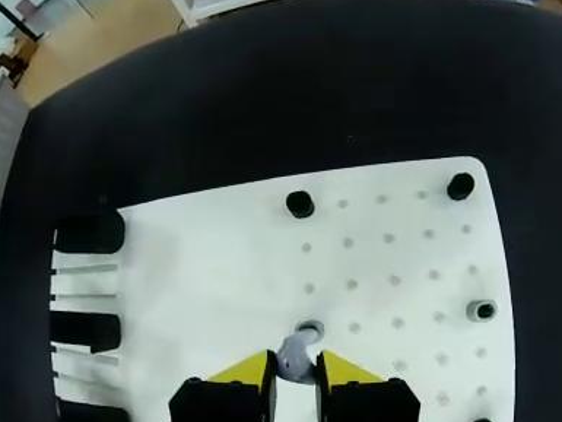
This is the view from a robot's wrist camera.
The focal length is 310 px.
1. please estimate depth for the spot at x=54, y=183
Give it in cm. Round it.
24 centimeters.
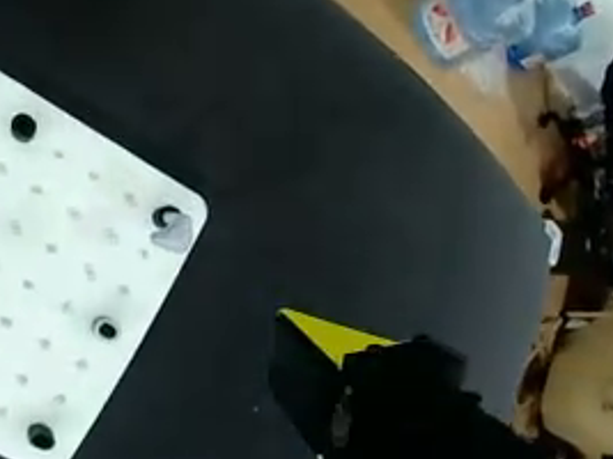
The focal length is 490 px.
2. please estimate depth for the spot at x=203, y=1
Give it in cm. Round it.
26 centimeters.
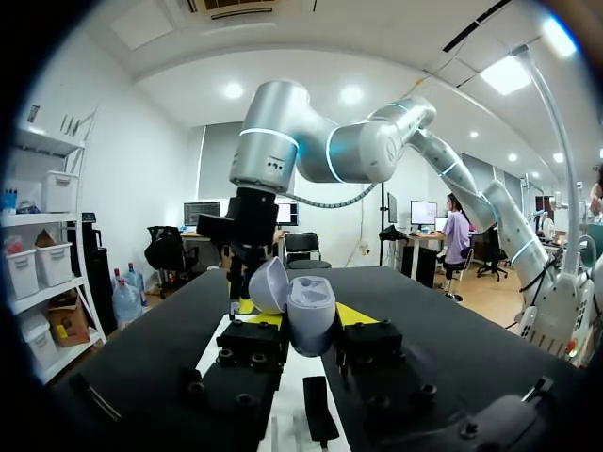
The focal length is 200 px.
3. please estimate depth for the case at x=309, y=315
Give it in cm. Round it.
9 centimeters.
